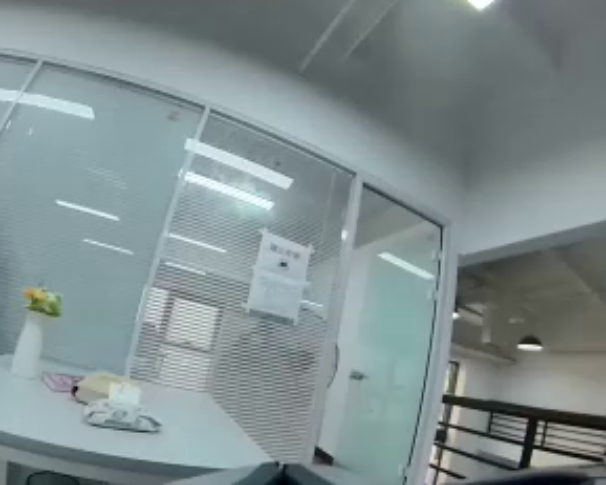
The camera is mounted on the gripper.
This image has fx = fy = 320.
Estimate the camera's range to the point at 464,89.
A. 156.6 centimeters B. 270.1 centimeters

B.

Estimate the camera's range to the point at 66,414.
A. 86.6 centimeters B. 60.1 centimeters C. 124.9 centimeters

B.

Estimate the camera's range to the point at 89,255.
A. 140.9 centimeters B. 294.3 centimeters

A.

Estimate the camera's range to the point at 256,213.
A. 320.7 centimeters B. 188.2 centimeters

B.

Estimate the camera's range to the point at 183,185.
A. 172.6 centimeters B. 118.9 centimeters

A.

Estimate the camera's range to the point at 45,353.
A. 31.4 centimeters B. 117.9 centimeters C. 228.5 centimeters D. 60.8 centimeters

B.

